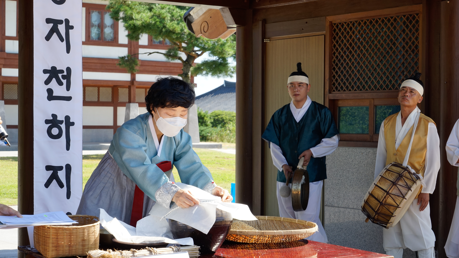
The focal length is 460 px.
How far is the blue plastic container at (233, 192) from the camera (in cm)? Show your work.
Edges: (233, 182), (233, 202)
Real size ≈ 26.0 cm
Size in pixels = 202 - 182 = 20 px
Distance from the camera = focal length × real size / size in pixels = 460 × 26.0 / 20 = 598.0 cm
